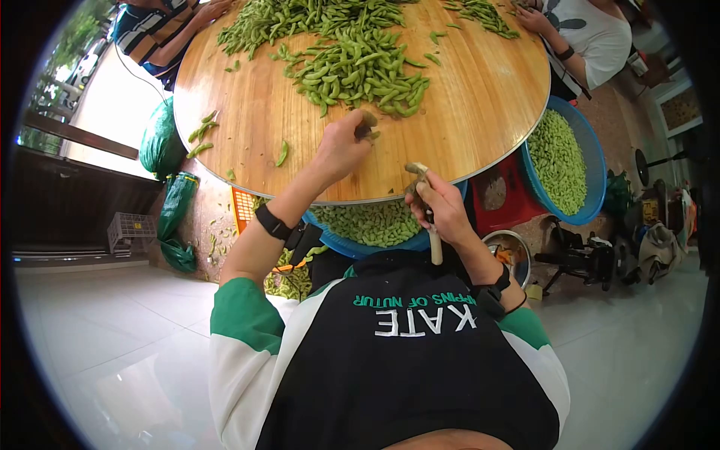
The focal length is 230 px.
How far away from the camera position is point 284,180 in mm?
400

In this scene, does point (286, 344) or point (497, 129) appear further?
point (497, 129)

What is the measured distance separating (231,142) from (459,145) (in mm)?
456

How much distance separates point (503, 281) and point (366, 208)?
37.4 centimetres

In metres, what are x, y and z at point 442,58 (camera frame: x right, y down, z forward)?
(0.171, -0.347, 0.393)

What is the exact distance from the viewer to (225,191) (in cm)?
125.1

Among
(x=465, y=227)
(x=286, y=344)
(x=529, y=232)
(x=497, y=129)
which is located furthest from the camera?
(x=529, y=232)

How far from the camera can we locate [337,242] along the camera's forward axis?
0.527 metres

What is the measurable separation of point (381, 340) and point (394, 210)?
0.415 m

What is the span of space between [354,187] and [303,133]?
0.144m

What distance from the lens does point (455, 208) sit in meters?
0.298

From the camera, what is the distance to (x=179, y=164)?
128.1 cm

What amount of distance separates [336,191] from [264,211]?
0.431 ft

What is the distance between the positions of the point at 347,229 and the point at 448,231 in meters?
0.315

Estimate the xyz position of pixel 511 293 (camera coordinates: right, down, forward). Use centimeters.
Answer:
(25.0, 12.9, 31.9)

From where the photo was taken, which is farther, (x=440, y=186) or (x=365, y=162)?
(x=365, y=162)

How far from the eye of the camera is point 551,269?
3.518ft

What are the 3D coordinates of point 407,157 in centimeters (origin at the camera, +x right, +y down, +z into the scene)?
(7.5, -10.3, 38.6)

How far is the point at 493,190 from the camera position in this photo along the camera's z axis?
3.662ft

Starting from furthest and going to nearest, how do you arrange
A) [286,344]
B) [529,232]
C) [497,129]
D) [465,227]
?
[529,232]
[497,129]
[465,227]
[286,344]

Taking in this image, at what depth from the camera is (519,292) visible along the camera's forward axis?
323 mm

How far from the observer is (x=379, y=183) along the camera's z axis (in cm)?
38.6
